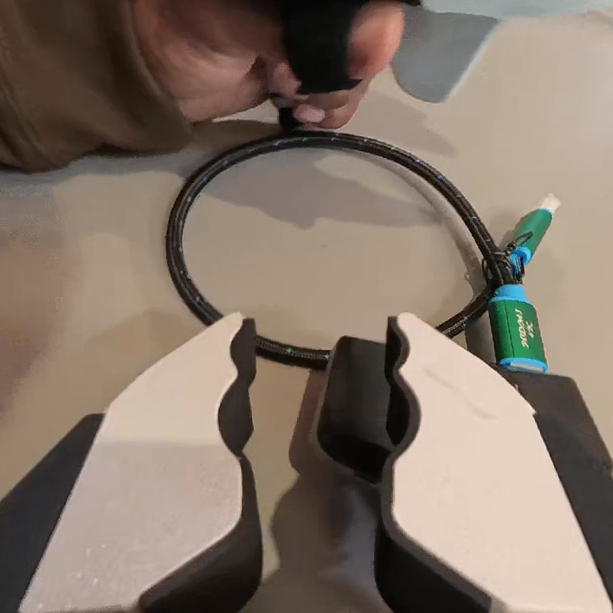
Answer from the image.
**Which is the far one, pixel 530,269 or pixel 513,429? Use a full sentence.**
Comparing how far pixel 530,269 and pixel 513,429 are from the camera, the farther is pixel 530,269.

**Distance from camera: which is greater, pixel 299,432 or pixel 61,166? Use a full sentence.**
Between pixel 299,432 and pixel 61,166, the more distant from the lens is pixel 61,166.

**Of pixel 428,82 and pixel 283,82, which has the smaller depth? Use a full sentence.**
Of pixel 428,82 and pixel 283,82, nearest the camera position is pixel 428,82.

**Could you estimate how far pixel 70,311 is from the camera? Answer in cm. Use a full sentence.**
The camera sees pixel 70,311 at a depth of 20 cm.

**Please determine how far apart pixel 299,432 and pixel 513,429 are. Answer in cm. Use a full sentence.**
Measured in 3D, the distance from pixel 299,432 to pixel 513,429 is 10 cm.

